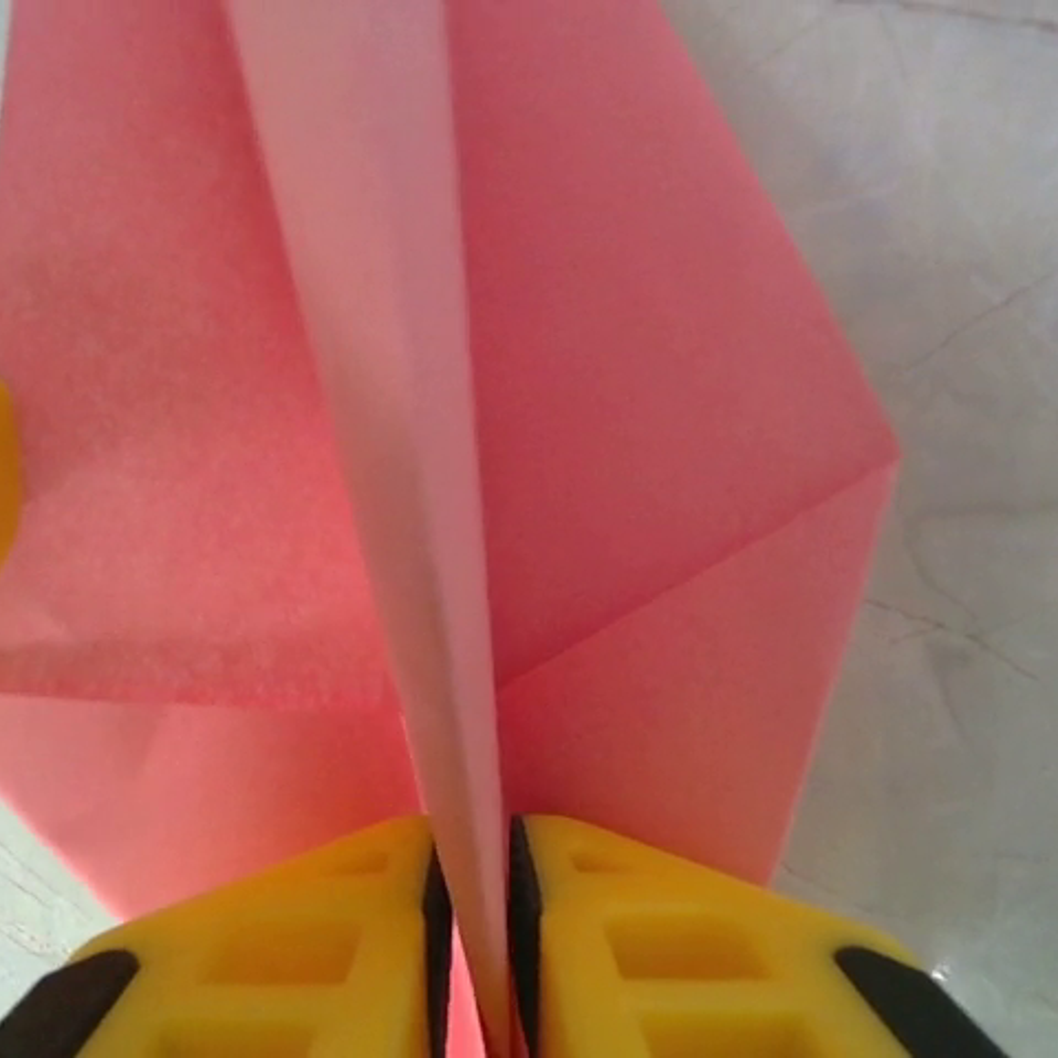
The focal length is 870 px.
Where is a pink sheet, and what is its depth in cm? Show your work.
Pixel: (523, 199)
Edge pixels: (27, 466), (869, 552)
Size in the image = sqrt((869 - 27)^2 + (552 - 466)^2) = 846 px
Physical size: about 8.1 cm
Distance = focal length * physical size / size in the image = 870 * 8.1 / 846 = 8.3 cm
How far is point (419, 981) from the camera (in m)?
0.063
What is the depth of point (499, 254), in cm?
8.2
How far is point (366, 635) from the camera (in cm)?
8.7
